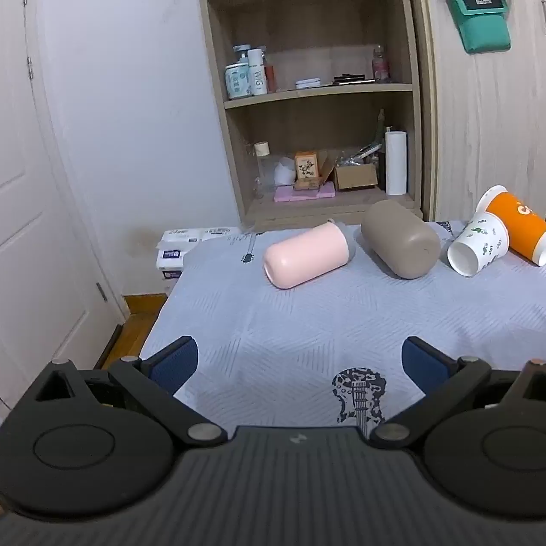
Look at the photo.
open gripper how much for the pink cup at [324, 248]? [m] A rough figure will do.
0.06 m
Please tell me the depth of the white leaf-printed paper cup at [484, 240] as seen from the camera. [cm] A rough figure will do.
37 cm
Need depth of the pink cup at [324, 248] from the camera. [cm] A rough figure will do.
41 cm
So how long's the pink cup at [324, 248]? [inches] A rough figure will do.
5 in
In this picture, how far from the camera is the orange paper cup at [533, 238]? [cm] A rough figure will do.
37 cm
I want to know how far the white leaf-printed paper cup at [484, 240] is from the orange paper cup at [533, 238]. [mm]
99 mm
